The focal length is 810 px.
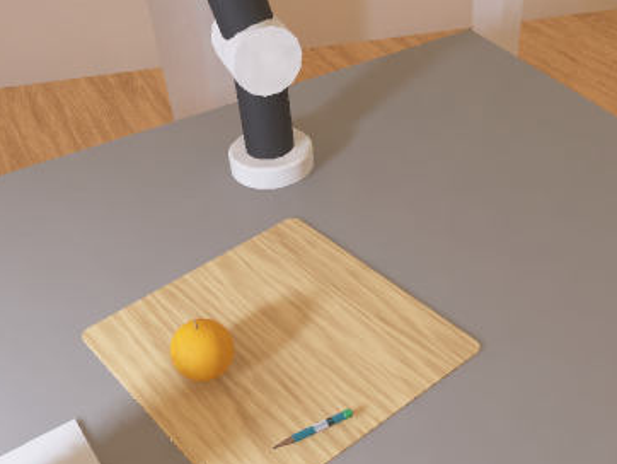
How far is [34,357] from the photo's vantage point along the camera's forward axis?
35.65 inches

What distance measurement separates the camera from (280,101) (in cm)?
108.2

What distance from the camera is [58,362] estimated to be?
895mm

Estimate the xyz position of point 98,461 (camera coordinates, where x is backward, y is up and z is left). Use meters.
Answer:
(-0.775, -0.224, 0.206)

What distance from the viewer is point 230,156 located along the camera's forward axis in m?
1.142

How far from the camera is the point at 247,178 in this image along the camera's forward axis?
44.18 inches

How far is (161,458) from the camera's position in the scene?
777 mm

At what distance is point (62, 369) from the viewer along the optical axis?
2.908ft

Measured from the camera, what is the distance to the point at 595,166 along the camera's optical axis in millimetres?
1100

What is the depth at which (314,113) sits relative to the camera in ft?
4.211
